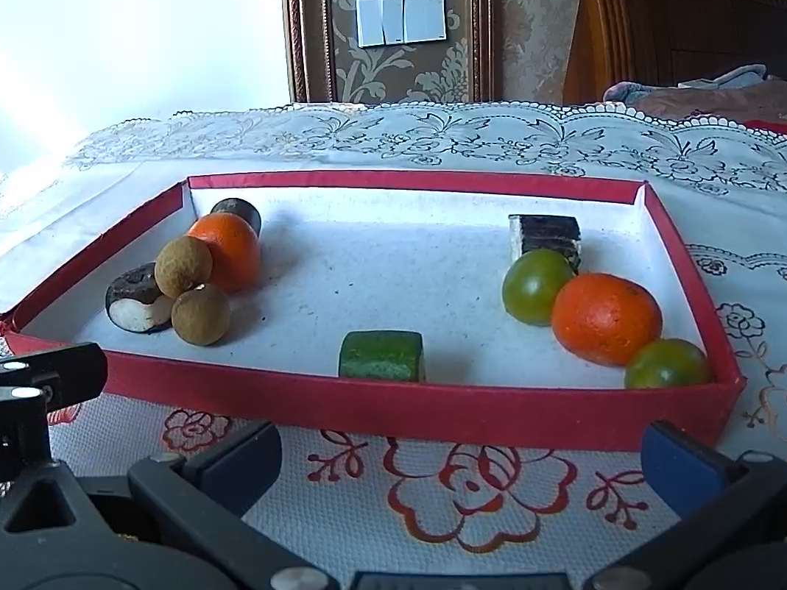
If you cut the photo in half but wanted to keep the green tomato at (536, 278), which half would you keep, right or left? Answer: Right.
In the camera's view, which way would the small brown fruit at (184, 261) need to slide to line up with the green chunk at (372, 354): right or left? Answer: Right.
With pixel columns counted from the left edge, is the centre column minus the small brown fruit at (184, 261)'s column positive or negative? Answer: Positive.
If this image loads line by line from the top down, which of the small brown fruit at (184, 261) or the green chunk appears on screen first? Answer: The small brown fruit.
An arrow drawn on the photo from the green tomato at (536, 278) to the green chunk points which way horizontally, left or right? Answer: Left.
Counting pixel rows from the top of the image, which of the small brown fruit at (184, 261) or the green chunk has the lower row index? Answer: The small brown fruit.
